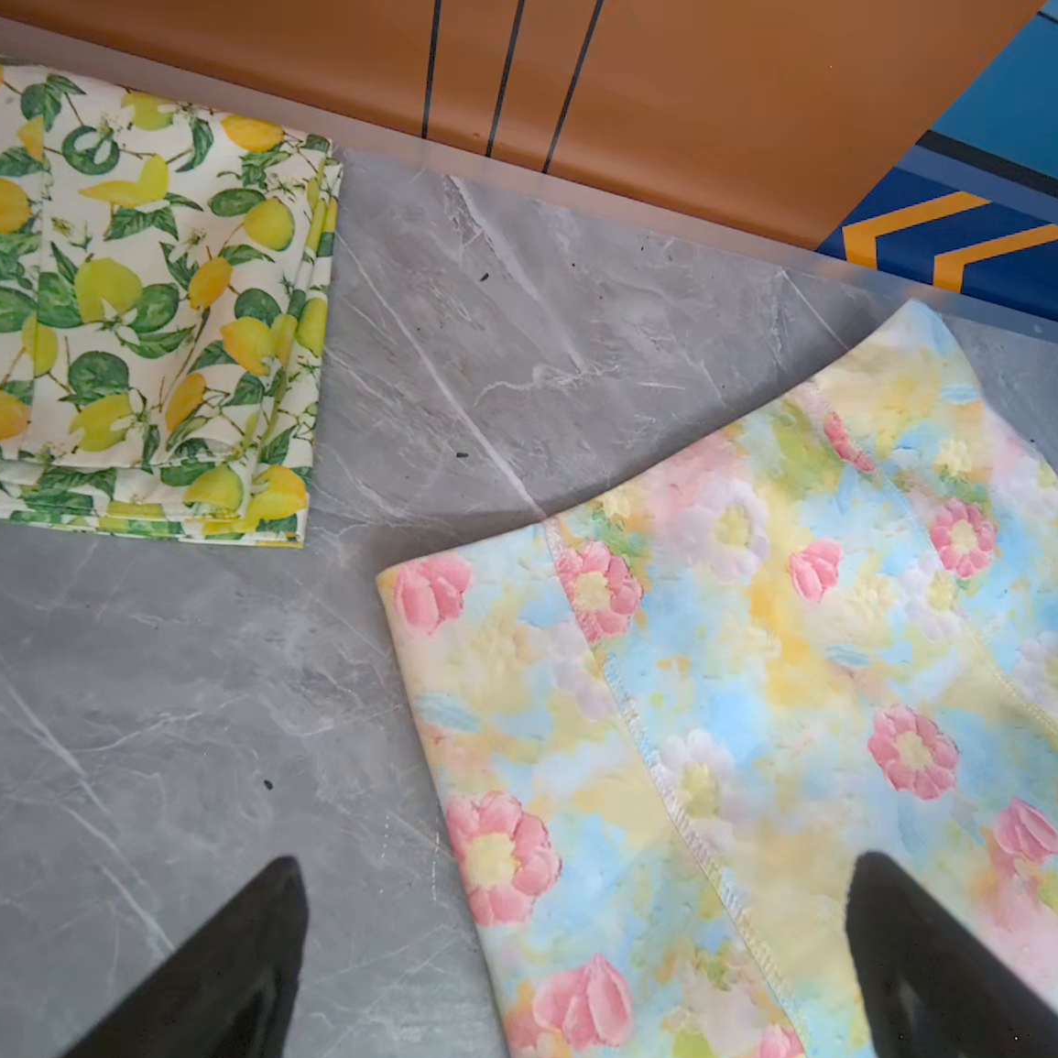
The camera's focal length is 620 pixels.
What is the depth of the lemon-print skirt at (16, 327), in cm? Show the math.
Real span ≈ 17.1 cm
Edge pixels: (2, 518), (36, 66)
Span in pixels = √((36 - 2)² + (518 - 66)²) = 453 px
Distance = focal length · real span / span in pixels = 620 · 17.1 / 453 = 23.4 cm
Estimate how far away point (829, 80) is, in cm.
32.9
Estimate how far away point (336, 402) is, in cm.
28.3
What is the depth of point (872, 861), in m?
0.092
